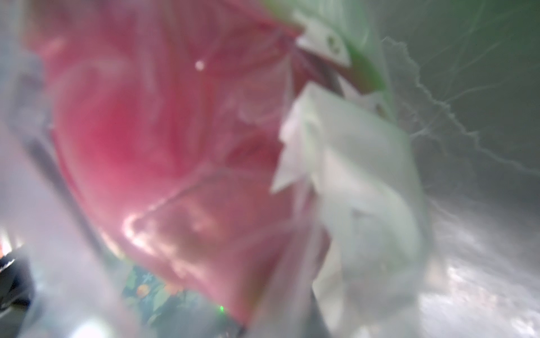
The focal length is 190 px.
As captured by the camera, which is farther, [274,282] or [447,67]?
[447,67]

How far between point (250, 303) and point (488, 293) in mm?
121

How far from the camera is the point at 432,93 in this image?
0.106 meters

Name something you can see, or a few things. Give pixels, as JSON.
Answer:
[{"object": "fruit", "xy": [163, 131]}]

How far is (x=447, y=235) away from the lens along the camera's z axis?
10.7 cm

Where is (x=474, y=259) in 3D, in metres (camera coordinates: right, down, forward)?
(0.104, 0.046, 0.099)

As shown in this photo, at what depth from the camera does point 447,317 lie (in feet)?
0.364

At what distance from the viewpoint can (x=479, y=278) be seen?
0.323 feet

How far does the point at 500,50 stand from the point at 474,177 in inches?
2.18

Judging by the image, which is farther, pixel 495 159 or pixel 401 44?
pixel 401 44

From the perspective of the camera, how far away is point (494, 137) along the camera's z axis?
0.293 ft

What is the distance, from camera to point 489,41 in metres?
0.087

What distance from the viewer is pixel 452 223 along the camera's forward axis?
0.105 m

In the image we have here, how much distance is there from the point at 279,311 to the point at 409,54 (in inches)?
5.65

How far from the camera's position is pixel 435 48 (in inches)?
4.04

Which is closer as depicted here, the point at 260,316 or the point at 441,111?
the point at 260,316

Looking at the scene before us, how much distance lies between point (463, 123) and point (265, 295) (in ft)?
0.403

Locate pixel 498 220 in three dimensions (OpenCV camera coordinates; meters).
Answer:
(0.107, 0.025, 0.091)
